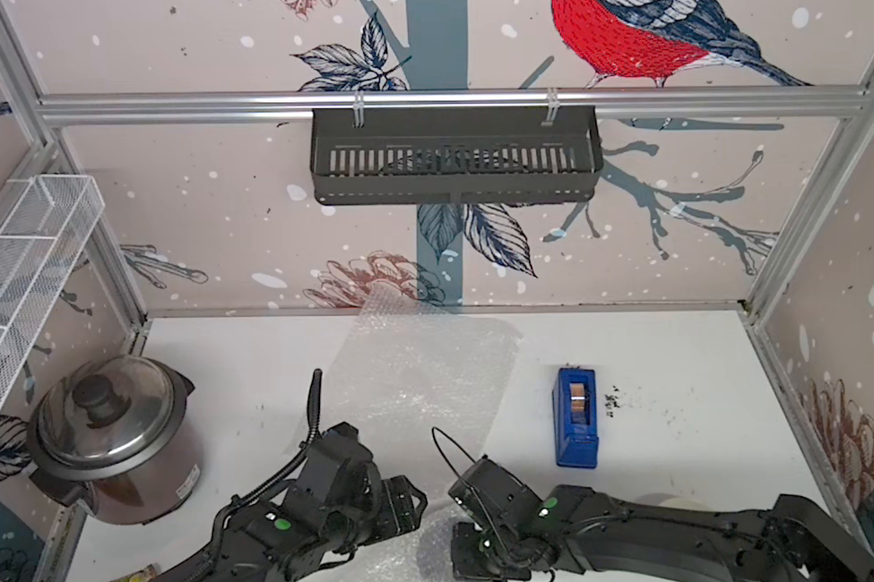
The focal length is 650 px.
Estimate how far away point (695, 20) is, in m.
0.89
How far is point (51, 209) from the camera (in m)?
0.95
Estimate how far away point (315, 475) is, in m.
0.66
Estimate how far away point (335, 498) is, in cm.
66.7
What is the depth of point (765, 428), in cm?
107.0
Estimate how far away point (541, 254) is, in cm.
120.6
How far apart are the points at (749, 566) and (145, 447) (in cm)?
69.7
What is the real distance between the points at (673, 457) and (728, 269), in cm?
41.2
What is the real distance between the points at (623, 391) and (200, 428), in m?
0.71
